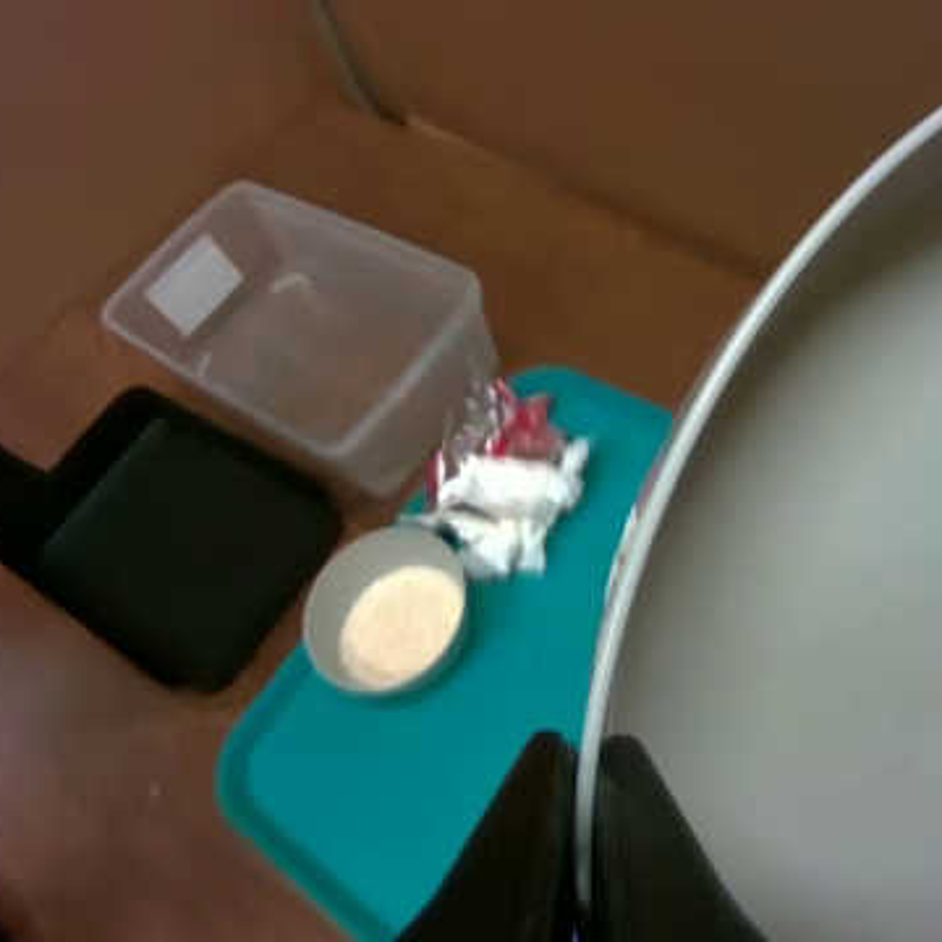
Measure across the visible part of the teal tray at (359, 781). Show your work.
Actual span: about 41.6 cm
Edge pixels: (289, 877), (663, 412)
Span in the image = sqrt((663 - 289)^2 + (877 - 412)^2) = 597 px
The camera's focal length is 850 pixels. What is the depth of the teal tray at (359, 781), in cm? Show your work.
Depth = focal length * actual span / span in the image = 850 * 41.6 / 597 = 59.2 cm
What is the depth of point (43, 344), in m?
0.893
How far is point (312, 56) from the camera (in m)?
1.004
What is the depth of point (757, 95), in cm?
59.1
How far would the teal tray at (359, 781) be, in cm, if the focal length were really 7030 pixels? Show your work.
Depth = focal length * actual span / span in the image = 7030 * 41.6 / 597 = 489.9 cm
